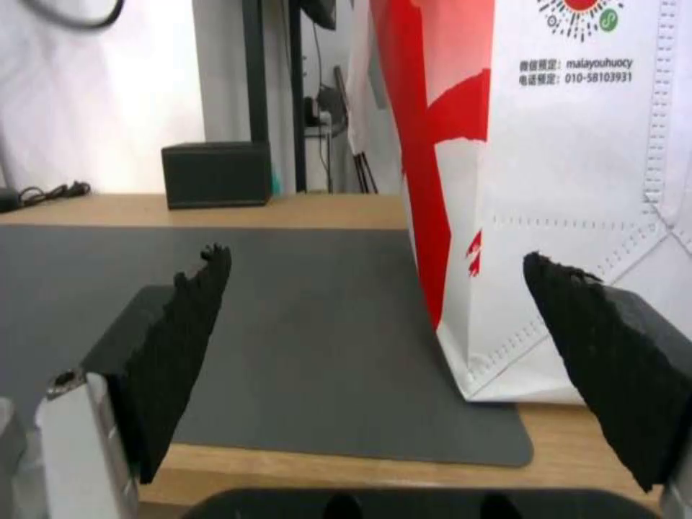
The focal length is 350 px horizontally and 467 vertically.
**nearer the camera? point x=112, y=282 or point x=18, y=132**
Point x=112, y=282 is in front.

**nearer the camera? point x=388, y=415 or point x=99, y=396**
Point x=99, y=396 is in front.

**nearer the camera? point x=586, y=23 or point x=97, y=280**
Point x=586, y=23 is in front.

**Point x=202, y=185 is how far from the camera?**
It's 0.717 m away.

